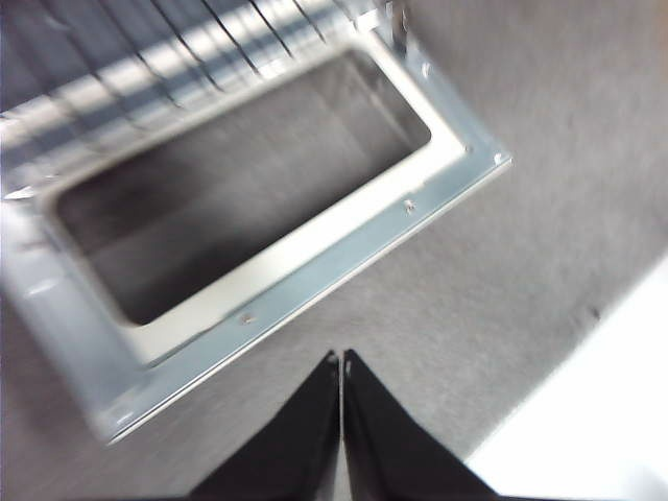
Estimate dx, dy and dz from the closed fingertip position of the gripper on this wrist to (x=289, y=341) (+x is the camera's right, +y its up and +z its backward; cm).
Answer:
(-3.4, -2.7, -17.2)

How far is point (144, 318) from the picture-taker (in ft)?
0.923

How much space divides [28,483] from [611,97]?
1.638 feet

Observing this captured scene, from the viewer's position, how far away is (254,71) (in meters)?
0.315

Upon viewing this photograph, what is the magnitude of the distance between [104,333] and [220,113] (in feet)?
0.562

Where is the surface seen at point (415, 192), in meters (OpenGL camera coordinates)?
(0.046, 0.037, -0.297)

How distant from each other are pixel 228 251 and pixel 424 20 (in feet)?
0.836

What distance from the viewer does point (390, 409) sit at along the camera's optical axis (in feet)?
0.291

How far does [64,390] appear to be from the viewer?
262mm

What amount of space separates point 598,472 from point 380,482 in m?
0.312

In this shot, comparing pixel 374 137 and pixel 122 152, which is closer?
pixel 122 152

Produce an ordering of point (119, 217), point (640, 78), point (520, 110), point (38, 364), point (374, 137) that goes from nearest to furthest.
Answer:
point (38, 364)
point (119, 217)
point (374, 137)
point (520, 110)
point (640, 78)

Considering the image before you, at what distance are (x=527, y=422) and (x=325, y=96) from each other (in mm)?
267

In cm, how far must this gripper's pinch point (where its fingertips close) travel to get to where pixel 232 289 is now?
14.6

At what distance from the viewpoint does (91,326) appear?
235mm

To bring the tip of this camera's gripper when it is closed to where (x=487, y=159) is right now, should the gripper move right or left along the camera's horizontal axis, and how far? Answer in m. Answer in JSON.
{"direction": "right", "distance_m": 0.095}

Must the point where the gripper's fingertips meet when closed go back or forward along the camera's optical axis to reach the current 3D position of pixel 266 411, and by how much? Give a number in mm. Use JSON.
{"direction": "forward", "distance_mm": 157}

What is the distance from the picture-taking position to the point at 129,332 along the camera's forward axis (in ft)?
0.782

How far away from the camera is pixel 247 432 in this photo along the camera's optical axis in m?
0.274

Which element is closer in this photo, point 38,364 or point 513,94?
point 38,364

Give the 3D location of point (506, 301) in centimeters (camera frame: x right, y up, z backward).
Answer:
(11.6, -3.5, -33.4)

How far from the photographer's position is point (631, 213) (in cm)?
38.0

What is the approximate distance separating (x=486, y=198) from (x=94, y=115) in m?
0.267

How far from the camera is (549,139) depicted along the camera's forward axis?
0.385 metres

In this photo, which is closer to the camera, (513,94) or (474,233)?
(474,233)

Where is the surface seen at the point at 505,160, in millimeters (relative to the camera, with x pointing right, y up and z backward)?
(109, 60, -316)

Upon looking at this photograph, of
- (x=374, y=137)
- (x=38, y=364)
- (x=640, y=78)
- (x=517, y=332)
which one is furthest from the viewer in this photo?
(x=640, y=78)
